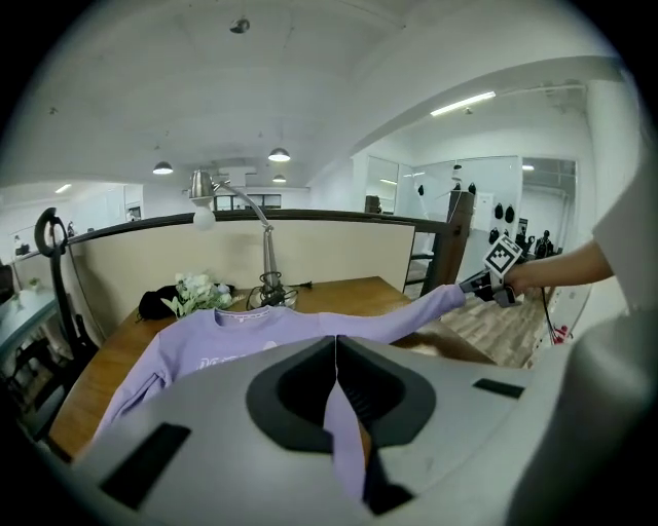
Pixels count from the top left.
distance camera to the surface at column 433, row 264: 1.00 m
farther object (the surface at column 345, row 138 | the surface at column 220, row 150): the surface at column 220, row 150
the surface at column 403, row 225 camera depth: 0.69 m
the surface at column 200, row 174 vs the surface at column 331, row 135 nearer: the surface at column 200, row 174
distance from camera to the surface at column 238, row 151: 3.47 m
measured distance the surface at column 238, row 151 to the surface at column 200, row 174: 4.99 m
